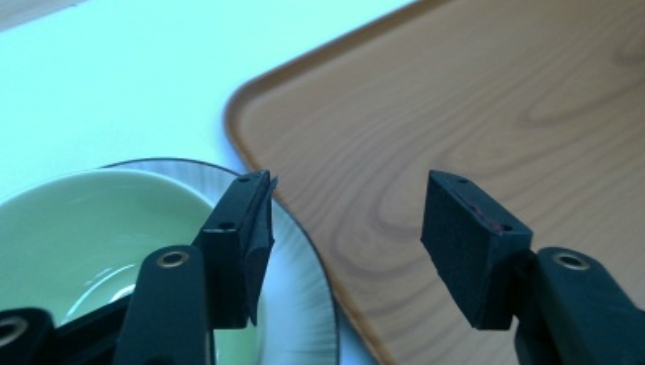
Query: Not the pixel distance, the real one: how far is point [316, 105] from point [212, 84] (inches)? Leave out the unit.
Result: 2.9
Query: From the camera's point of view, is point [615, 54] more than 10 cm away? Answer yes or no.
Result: yes
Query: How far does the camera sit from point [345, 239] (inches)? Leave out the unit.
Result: 7.7
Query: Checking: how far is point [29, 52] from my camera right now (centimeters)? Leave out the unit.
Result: 24.8
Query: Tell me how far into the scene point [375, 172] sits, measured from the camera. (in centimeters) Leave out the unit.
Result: 21.4
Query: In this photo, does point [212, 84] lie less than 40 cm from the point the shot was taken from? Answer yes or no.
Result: yes
